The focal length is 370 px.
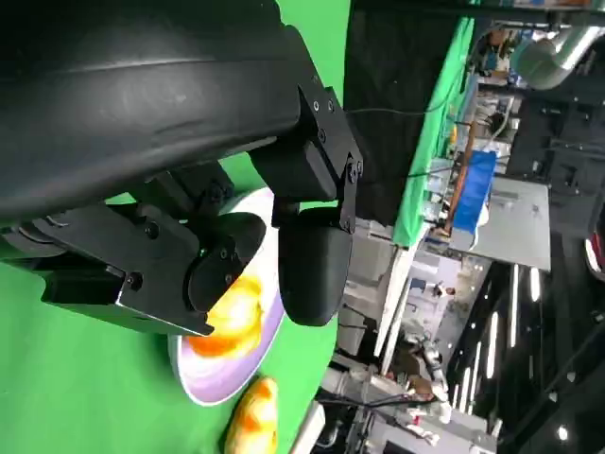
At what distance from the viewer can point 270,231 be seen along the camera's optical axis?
1.277 ft

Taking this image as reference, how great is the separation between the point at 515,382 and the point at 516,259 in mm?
3844

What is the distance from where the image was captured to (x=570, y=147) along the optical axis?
6.830ft

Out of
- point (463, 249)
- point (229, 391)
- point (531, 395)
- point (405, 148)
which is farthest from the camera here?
point (531, 395)

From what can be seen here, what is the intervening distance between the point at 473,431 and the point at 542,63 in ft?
7.810

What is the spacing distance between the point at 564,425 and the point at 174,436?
4.198 metres

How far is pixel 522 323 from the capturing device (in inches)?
183.55

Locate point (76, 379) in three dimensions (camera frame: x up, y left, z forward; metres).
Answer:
(-0.086, 0.130, 0.207)

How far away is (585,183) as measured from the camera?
202.7cm

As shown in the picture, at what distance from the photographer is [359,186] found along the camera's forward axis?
1.113 meters

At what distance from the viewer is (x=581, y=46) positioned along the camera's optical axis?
4.028 feet

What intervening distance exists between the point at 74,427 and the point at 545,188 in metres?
1.884

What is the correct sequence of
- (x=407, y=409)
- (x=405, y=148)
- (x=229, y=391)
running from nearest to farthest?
(x=229, y=391) < (x=405, y=148) < (x=407, y=409)

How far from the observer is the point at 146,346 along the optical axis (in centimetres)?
25.7

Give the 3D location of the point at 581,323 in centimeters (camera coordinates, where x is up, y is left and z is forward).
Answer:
(-92.5, -264.7, 355.2)

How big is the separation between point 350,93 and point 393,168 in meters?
0.235

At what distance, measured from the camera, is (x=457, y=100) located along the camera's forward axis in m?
1.131

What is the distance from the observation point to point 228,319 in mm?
275

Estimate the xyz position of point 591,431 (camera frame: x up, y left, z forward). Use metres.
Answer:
(-1.692, -2.351, 3.054)

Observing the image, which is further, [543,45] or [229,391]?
[543,45]

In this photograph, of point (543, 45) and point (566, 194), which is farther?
point (566, 194)

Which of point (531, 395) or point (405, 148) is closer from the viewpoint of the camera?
point (405, 148)

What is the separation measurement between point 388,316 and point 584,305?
3.187 metres
